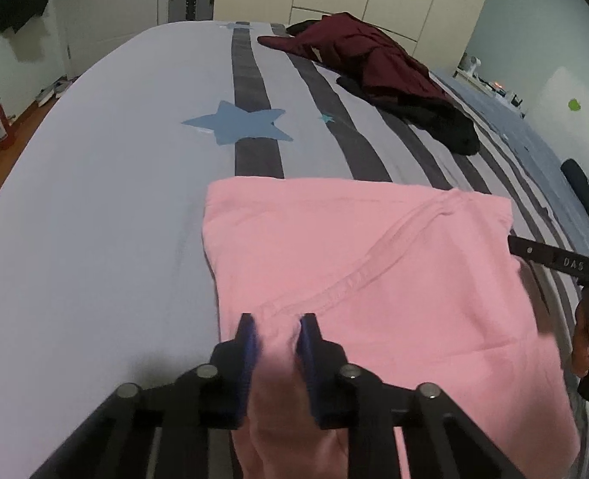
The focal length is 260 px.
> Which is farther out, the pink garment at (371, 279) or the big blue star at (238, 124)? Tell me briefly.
The big blue star lies farther out.
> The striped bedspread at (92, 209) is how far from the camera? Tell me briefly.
Its depth is about 0.162 meters.
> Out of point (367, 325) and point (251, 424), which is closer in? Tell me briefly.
The closer one is point (251, 424).
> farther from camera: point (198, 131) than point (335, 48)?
No.
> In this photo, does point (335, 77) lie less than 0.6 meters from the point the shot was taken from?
Yes.
